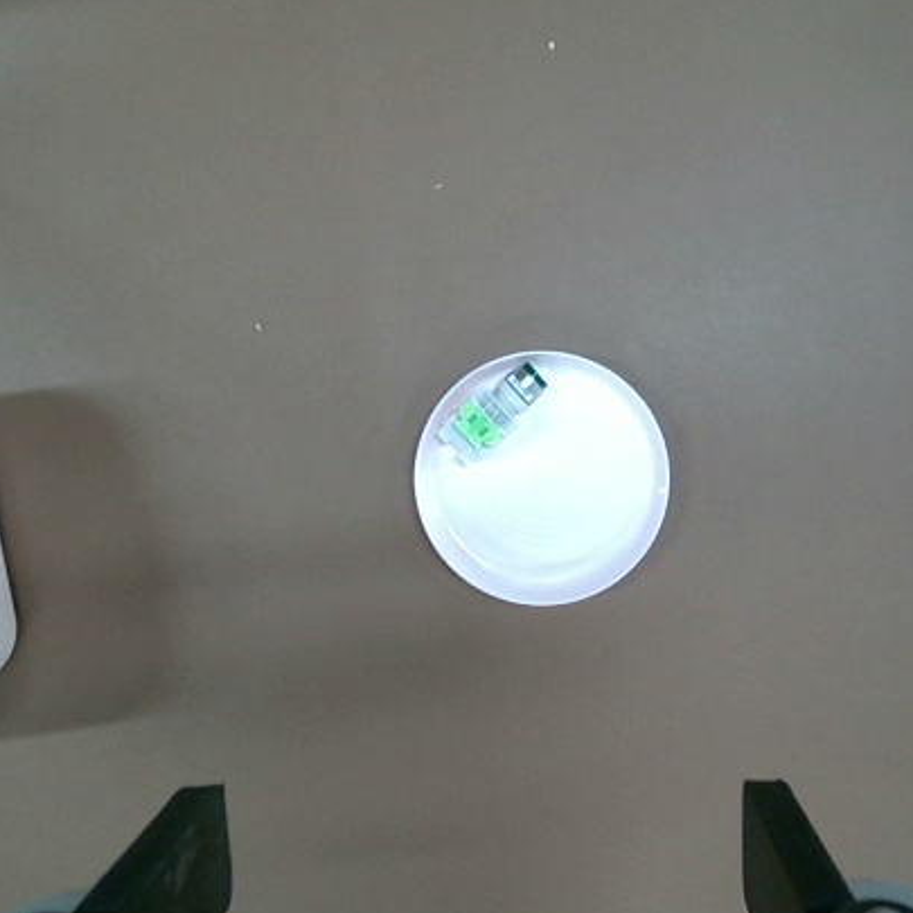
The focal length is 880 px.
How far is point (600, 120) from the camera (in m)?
0.626
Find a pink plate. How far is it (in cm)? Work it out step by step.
Location: (551, 512)
Edge pixels: (451, 569), (632, 389)
Size in the image = √((632 − 451)² + (569 − 389)²) = 255 px
Real size ≈ 18.5 cm
Depth = focal length × real size ÷ size in the image = 880 × 18.5 ÷ 255 = 63.8 cm
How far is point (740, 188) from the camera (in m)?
0.628
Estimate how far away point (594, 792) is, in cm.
66.7
